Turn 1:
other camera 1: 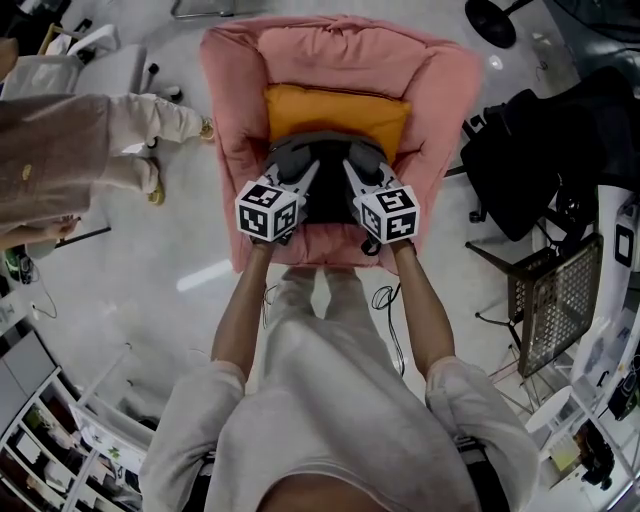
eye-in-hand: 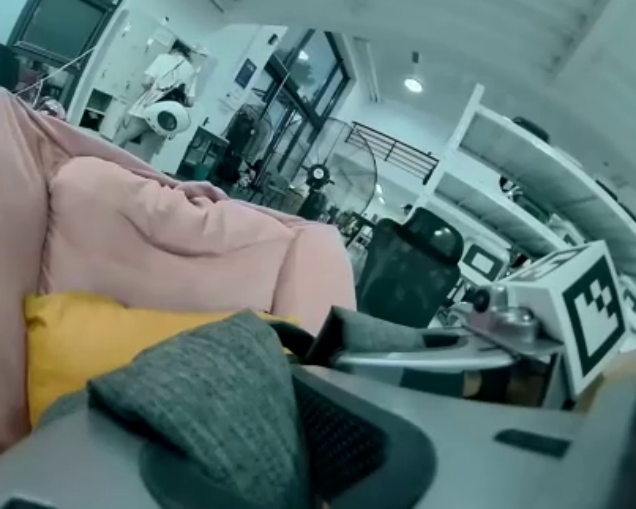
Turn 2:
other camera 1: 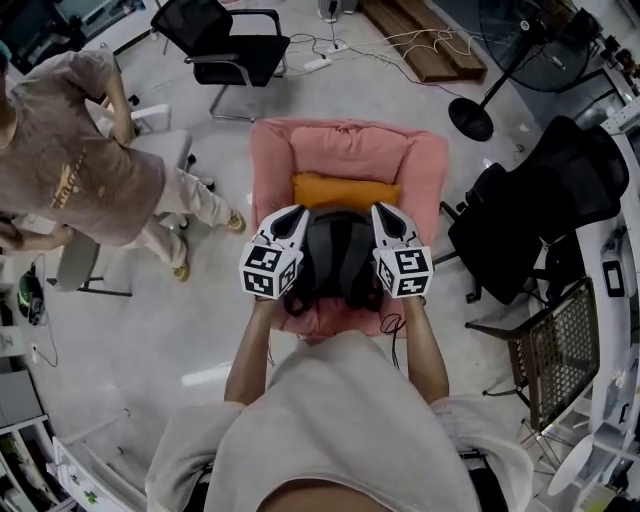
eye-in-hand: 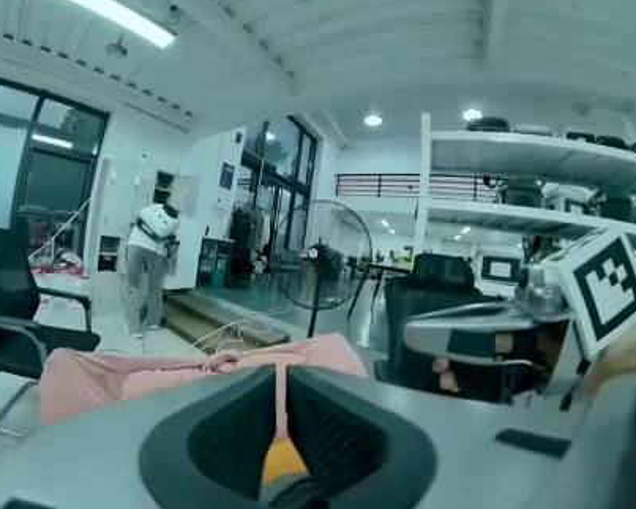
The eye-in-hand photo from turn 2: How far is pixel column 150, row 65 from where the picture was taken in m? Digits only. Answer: 1.84
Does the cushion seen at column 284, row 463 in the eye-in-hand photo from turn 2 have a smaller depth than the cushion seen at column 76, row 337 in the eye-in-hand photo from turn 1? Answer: Nope
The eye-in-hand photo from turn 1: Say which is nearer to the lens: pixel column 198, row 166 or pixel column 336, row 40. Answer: pixel column 198, row 166
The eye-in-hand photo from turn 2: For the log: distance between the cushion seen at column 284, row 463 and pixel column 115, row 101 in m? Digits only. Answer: 3.90
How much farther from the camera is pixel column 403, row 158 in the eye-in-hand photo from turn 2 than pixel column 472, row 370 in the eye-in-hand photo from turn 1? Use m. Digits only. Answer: 6.37
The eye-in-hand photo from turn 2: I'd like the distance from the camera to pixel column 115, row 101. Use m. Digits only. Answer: 2.10
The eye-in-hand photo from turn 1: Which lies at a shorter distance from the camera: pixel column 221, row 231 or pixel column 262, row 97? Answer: pixel column 221, row 231
